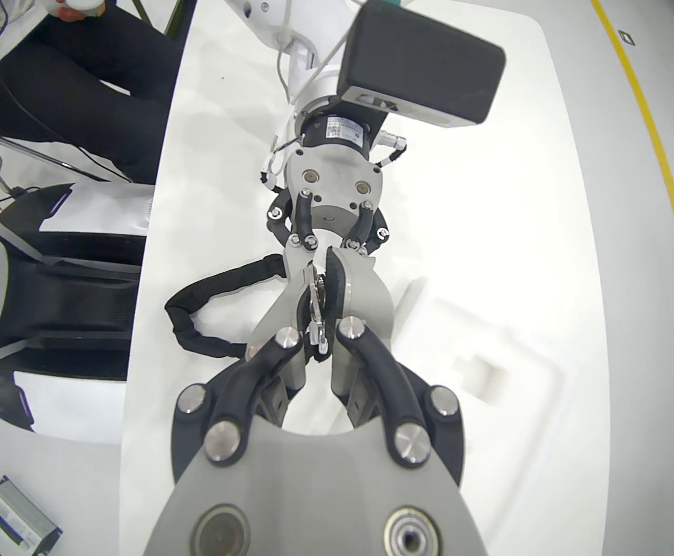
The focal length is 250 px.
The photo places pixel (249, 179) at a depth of 12.7 inches.
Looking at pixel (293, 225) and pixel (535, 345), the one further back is pixel (535, 345).
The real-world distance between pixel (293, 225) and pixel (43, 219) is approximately 28.1 inches.
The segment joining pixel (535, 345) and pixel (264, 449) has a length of 12.3 inches.
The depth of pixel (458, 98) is 3.9 inches.
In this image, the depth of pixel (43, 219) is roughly 21.0 inches.
